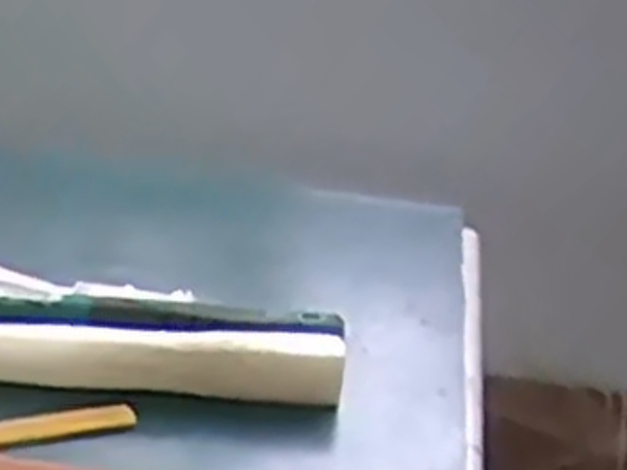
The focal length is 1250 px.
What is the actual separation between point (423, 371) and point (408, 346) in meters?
0.033

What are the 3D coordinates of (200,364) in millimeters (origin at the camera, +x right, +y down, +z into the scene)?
(-60, 68, 661)

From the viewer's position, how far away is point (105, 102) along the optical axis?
5.423 ft

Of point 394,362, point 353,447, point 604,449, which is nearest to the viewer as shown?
point 353,447

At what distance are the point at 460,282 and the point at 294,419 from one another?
0.207 m

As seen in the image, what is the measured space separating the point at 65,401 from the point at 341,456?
0.492 ft

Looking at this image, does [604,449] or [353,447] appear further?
[604,449]

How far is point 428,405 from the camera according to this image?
70.4 centimetres

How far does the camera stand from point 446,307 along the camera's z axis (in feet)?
2.654

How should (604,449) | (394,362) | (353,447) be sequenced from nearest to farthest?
1. (353,447)
2. (394,362)
3. (604,449)

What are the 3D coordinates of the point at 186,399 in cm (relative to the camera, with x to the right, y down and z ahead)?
(-6.8, 8.7, 66.2)

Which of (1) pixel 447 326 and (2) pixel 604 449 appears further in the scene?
(2) pixel 604 449

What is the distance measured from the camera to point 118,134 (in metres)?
1.663

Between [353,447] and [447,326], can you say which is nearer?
[353,447]

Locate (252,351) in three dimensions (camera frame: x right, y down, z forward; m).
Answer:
(-0.033, 0.062, 0.661)

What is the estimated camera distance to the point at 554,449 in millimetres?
1433

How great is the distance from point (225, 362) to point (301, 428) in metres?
0.057

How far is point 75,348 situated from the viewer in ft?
2.161

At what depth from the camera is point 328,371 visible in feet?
2.221

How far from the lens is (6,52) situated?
1.660 m

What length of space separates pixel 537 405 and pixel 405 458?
792mm

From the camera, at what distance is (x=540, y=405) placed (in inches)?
55.79
